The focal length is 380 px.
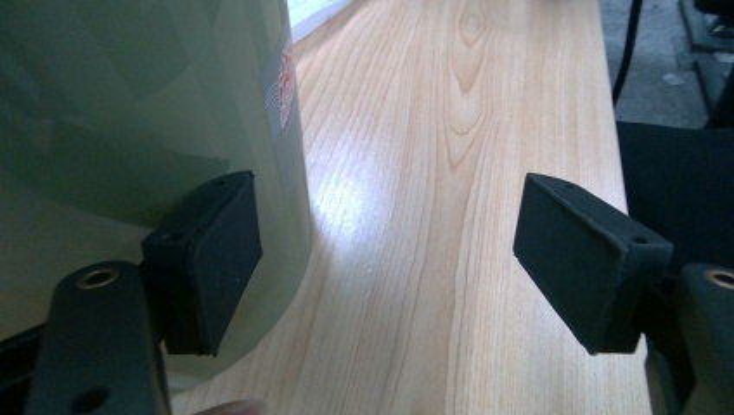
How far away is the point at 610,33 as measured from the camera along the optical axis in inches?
54.13

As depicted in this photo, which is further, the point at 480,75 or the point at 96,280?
the point at 480,75

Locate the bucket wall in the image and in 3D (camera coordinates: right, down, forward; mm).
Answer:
[130,104], at (-55, -24, 86)

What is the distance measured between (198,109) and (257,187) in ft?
0.10

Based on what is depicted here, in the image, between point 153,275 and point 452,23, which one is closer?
point 153,275

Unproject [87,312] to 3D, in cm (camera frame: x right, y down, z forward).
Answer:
(-4.5, 1.7, 6.0)

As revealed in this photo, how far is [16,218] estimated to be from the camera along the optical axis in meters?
0.09

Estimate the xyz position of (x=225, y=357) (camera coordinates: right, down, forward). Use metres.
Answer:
(-0.063, 0.067, 0.168)

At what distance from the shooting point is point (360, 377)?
0.561 ft

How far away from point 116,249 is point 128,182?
17 millimetres

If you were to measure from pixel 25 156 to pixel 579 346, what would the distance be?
0.21m

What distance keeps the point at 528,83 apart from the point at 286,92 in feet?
0.69

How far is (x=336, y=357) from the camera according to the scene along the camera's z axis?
0.577 feet

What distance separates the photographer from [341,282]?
196 millimetres

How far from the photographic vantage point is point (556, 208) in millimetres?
90

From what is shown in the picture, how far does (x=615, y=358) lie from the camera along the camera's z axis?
0.558 ft

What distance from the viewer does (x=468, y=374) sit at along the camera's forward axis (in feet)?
0.56

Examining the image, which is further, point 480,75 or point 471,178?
point 480,75
